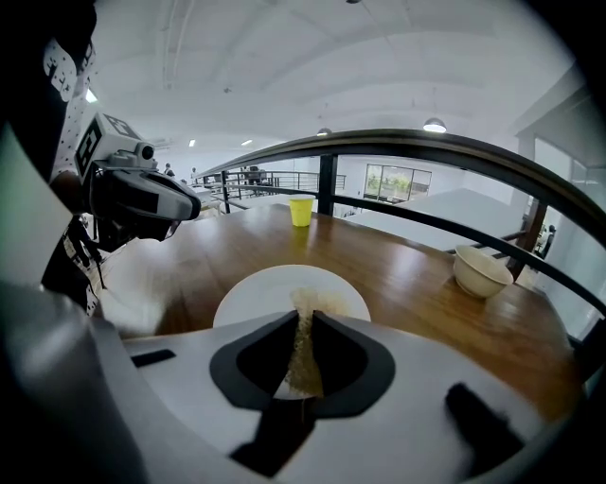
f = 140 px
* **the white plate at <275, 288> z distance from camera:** 16.3 centimetres
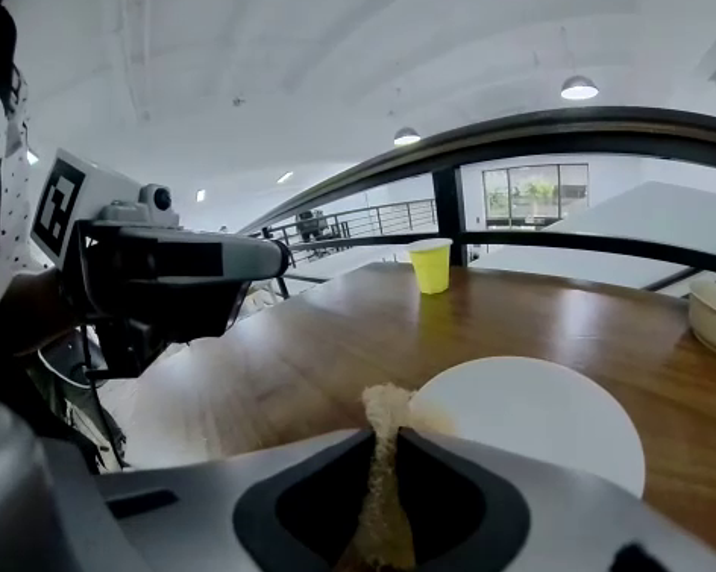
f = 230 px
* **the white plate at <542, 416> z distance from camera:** 10.2 centimetres
